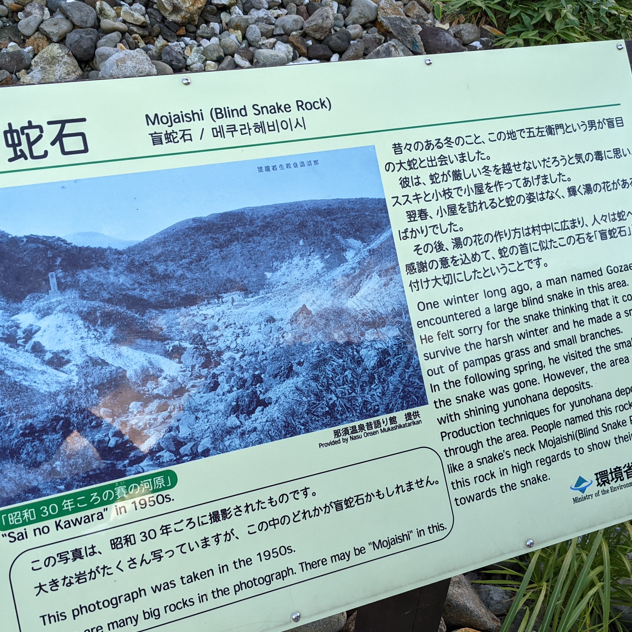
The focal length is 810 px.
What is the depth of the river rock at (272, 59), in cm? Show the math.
Endpoints: (253, 58), (286, 58)
Physical size: about 14.1 cm
Size in the image = 286 - 253 = 33 px
Distance = focal length * physical size / size in the image = 810 * 14.1 / 33 = 346.1 cm
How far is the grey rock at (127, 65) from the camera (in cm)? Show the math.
Endpoints: (99, 73), (155, 68)
Physical size: about 23.7 cm
Size in the image = sqrt((155 - 99)^2 + (73 - 68)^2) = 56 px
Distance = focal length * physical size / size in the image = 810 * 23.7 / 56 = 342.8 cm
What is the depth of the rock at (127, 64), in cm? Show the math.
Endpoints: (99, 73), (156, 69)
Physical size: about 23.8 cm
Size in the image = sqrt((156 - 99)^2 + (73 - 69)^2) = 57 px
Distance = focal length * physical size / size in the image = 810 * 23.8 / 57 = 338.2 cm
